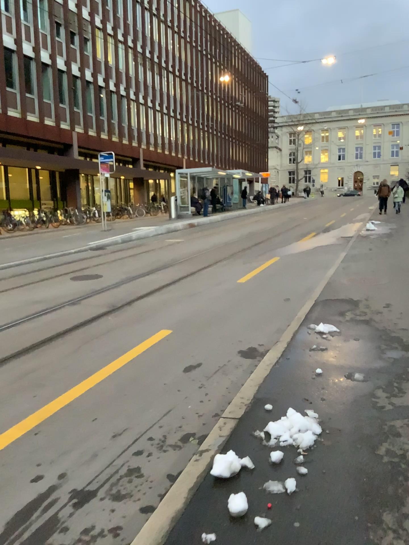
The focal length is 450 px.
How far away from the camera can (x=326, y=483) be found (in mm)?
2342

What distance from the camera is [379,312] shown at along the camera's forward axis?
4969 millimetres

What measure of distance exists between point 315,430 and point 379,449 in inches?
15.3

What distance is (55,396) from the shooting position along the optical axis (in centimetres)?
378

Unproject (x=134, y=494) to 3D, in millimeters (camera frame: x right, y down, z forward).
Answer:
(-385, 1261, 2516)

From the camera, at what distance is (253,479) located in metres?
2.40

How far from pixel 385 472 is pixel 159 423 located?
5.03ft

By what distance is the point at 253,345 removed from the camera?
478 centimetres

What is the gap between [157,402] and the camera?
360 cm

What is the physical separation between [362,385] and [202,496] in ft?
5.44

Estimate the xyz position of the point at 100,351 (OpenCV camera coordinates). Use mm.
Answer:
(-1104, 905, 4844)

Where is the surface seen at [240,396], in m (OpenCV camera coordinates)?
(0.29, 1.00, 3.50)

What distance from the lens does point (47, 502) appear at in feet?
8.13

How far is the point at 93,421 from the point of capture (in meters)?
3.32

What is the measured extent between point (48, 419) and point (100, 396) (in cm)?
49

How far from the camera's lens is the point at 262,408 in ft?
10.5
